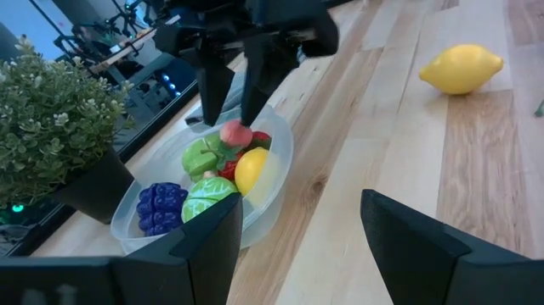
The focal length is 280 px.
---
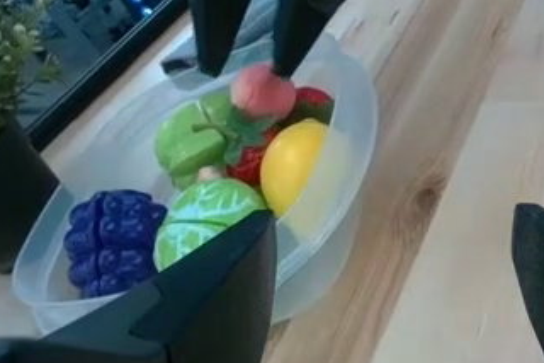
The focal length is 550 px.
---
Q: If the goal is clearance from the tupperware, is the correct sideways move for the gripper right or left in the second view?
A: right
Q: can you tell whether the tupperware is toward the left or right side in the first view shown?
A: left
